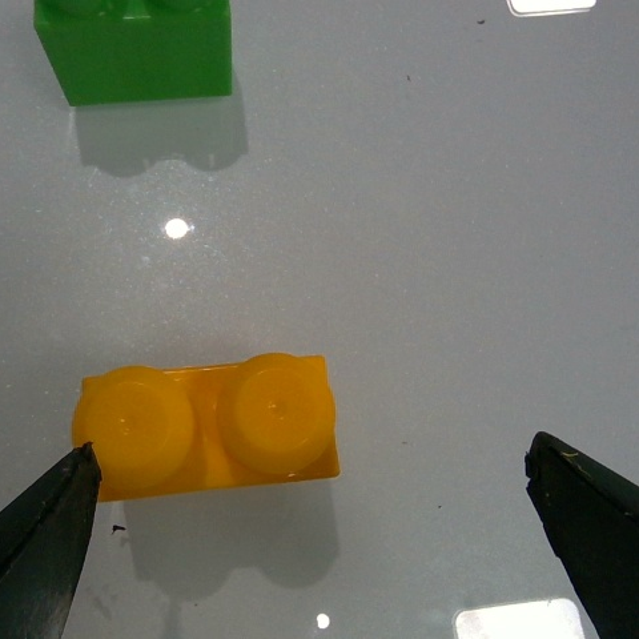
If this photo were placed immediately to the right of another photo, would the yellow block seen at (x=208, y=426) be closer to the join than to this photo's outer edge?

Yes

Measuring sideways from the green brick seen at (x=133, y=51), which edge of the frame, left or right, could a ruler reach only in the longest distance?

Right

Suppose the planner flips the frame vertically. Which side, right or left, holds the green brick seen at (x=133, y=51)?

Left

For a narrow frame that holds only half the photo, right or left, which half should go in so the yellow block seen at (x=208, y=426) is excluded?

Right

